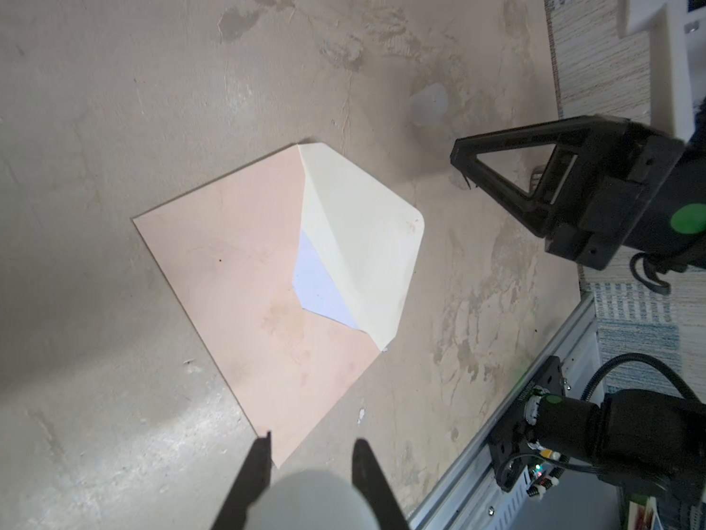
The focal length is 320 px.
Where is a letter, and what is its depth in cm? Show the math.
Location: (315, 281)
Opposite edges: (297, 297), (331, 278)
Span in pixels = √((331 − 297)² + (297 − 278)²) = 39 px
Actual span ≈ 2.8 cm
Distance from the camera = focal length × actual span / span in pixels = 320 × 2.8 / 39 = 23.0 cm
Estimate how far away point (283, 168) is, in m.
0.208
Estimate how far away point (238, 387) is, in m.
0.188
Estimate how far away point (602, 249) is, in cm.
17.3
